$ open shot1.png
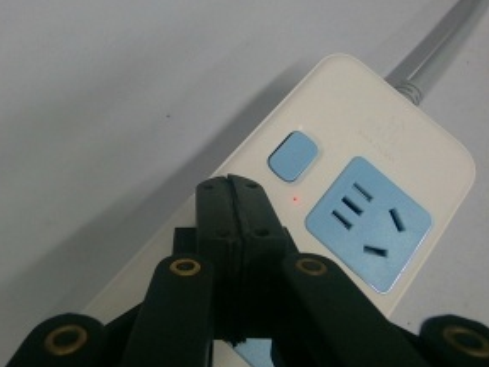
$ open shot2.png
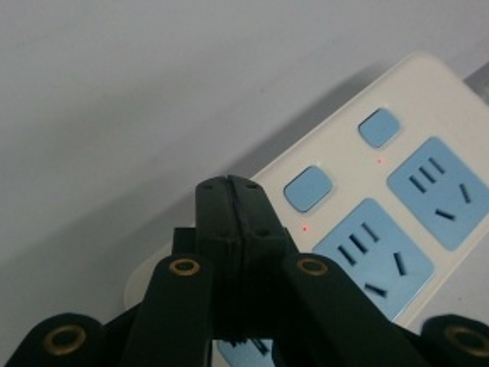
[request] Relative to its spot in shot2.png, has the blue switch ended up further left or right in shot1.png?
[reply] left
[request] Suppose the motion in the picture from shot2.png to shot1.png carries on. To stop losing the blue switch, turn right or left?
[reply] left
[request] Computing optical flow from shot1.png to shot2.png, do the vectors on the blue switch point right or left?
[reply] right
